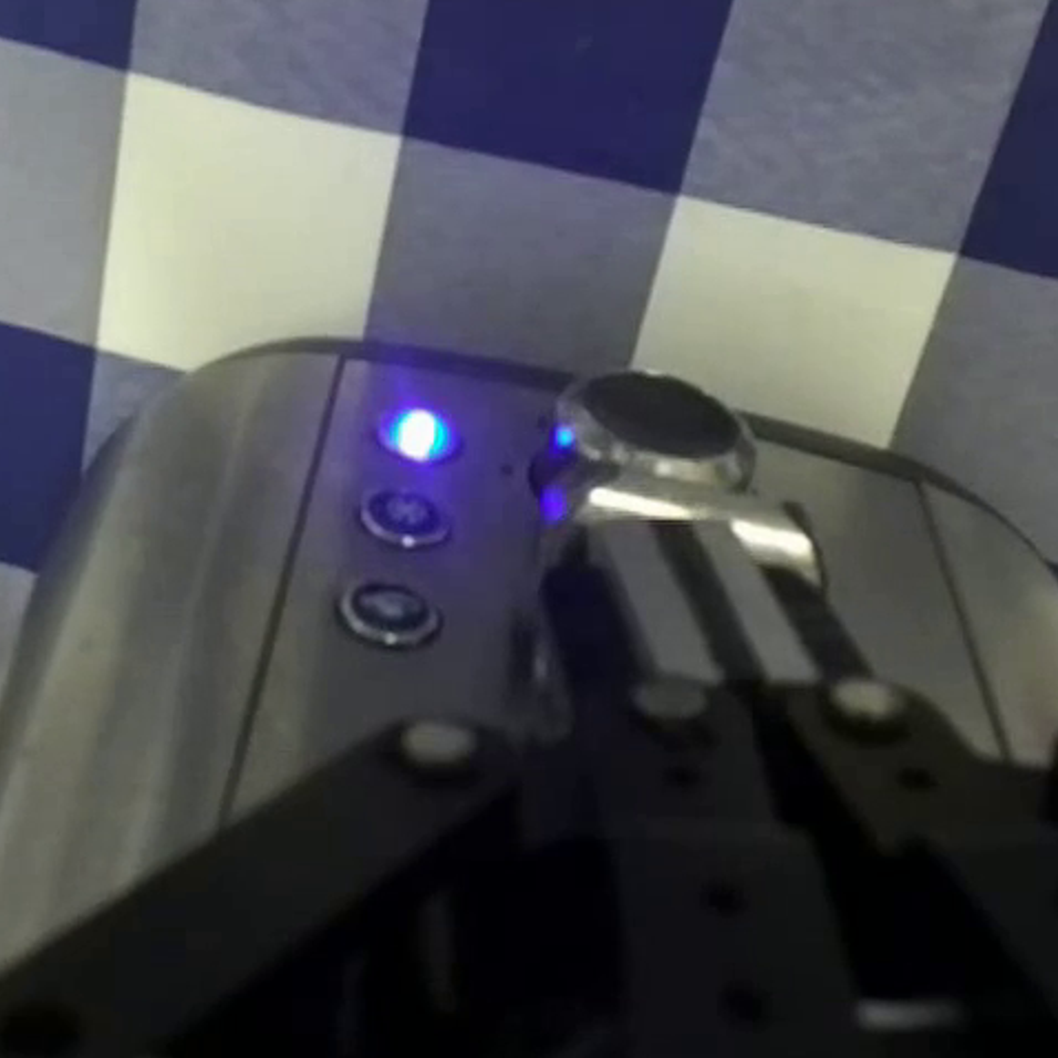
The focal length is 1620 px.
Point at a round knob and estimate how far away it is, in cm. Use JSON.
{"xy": [642, 423], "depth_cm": 19.2}
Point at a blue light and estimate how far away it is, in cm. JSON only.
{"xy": [417, 434], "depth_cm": 20.7}
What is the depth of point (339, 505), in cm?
19.5
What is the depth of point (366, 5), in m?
0.227
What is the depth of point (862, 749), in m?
0.124
